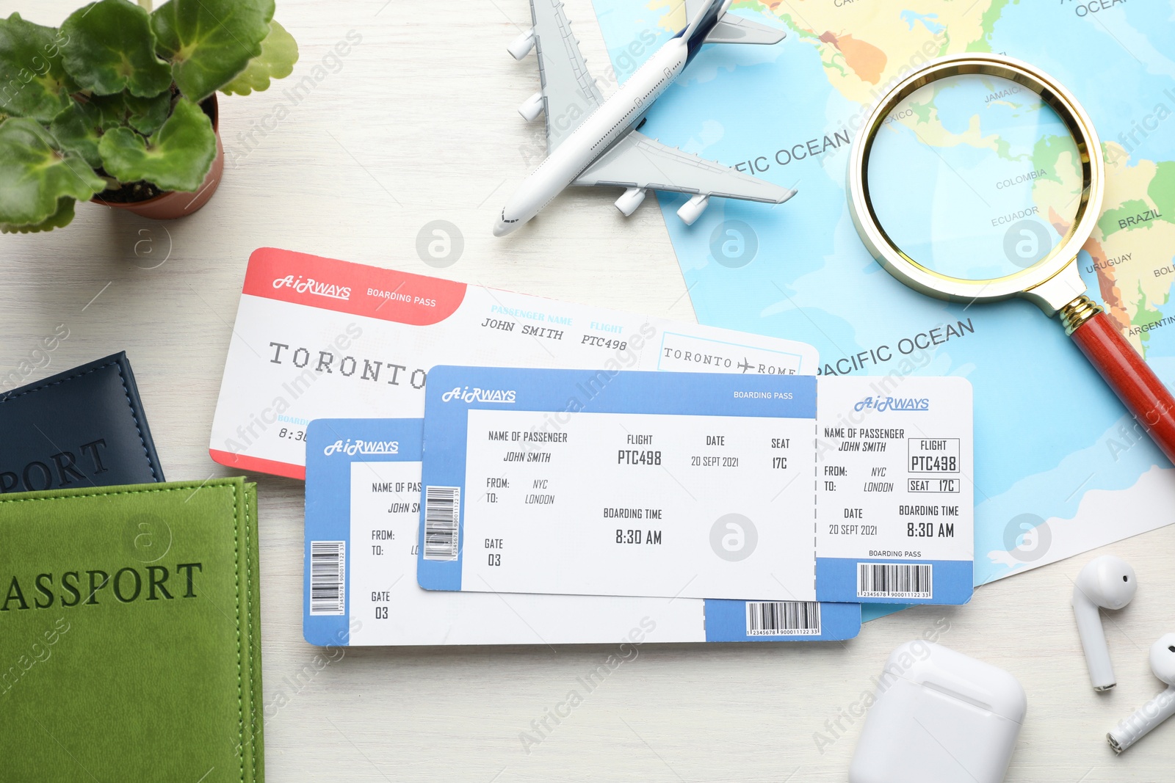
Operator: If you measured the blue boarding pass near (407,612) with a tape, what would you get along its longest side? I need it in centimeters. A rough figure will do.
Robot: Approximately 16 cm
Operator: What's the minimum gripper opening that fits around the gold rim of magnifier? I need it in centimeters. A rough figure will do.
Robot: Approximately 7 cm
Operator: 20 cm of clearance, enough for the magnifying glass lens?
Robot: Yes
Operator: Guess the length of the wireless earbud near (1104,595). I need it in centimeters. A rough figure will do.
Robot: Approximately 4 cm
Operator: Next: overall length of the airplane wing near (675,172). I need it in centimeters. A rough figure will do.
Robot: Approximately 6 cm
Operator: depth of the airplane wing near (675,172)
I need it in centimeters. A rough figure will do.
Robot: Approximately 28 cm
